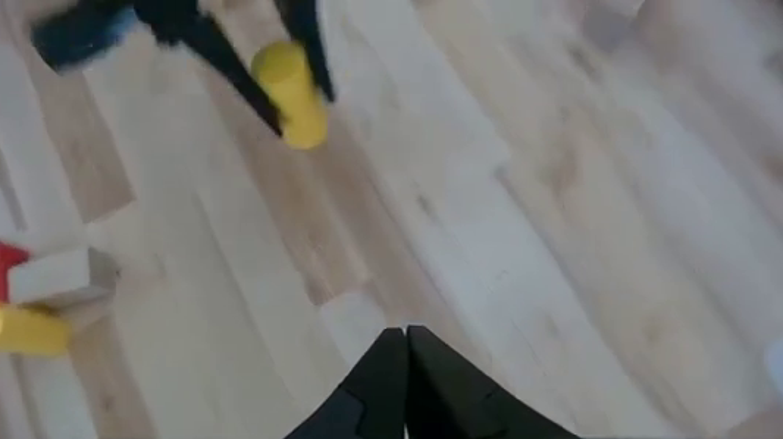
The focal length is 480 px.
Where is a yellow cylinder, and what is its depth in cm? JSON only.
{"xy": [0, 328], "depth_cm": 29.0}
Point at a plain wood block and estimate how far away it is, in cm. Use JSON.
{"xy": [68, 278], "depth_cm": 32.7}
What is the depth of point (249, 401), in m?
0.32
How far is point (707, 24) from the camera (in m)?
0.34
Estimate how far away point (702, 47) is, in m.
0.34
